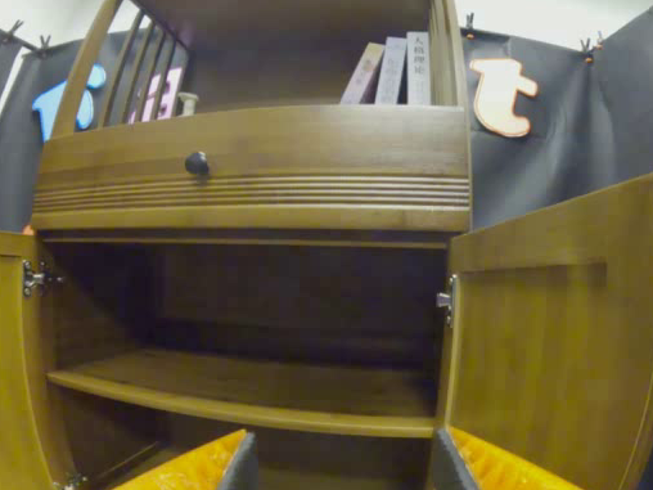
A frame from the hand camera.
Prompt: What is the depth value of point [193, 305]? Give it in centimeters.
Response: 75.1 centimeters.

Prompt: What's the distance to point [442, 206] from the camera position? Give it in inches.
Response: 15.3 inches.

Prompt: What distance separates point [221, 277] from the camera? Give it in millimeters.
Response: 751 millimeters.

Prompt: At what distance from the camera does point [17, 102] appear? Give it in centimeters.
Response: 98.8 centimeters.

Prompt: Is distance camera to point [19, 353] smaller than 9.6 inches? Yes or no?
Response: No.

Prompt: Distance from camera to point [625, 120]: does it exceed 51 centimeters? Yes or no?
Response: Yes.

